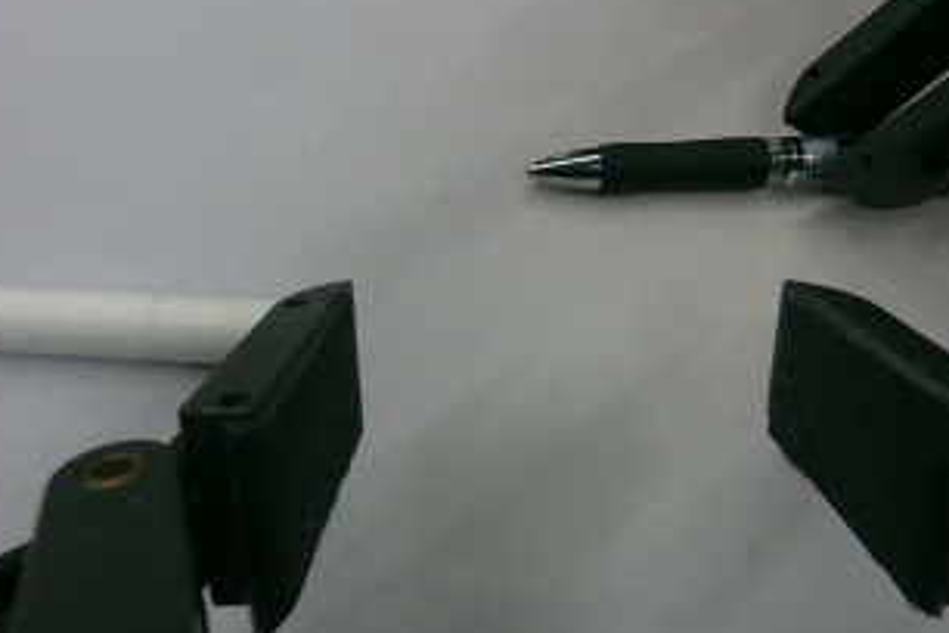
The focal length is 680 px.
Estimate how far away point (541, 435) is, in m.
0.13
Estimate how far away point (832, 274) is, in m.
0.15
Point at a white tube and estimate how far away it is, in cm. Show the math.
Location: (41, 324)
Opposite edges: (61, 354), (65, 289)
Size in the image = sqrt((65 - 61)^2 + (354 - 289)^2) = 65 px
True size: about 1.3 cm
Depth = focal length * true size / size in the image = 680 * 1.3 / 65 = 13.6 cm
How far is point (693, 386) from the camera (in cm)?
13.5
